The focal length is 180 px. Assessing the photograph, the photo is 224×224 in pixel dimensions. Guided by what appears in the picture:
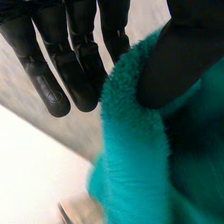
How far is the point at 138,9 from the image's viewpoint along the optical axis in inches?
17.48

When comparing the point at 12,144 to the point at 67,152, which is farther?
the point at 67,152

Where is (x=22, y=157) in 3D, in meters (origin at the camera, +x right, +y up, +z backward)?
(-0.196, -0.100, -0.391)

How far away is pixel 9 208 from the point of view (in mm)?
311

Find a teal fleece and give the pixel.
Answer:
[134, 154]

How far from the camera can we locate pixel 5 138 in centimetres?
40.8

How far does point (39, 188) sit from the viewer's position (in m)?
0.361

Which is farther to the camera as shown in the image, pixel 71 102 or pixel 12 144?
pixel 71 102

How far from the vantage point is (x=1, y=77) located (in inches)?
18.51

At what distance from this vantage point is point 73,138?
50.4 cm

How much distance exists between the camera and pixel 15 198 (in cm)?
32.6

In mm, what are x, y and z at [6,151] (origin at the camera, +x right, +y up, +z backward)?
(-224, -85, -382)

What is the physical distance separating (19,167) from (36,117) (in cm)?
15.6

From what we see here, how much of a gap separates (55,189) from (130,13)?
1.443ft

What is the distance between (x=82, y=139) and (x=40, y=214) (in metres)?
0.215

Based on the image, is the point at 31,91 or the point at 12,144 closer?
the point at 12,144

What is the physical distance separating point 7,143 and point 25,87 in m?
0.155

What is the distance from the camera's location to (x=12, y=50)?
18.01 inches
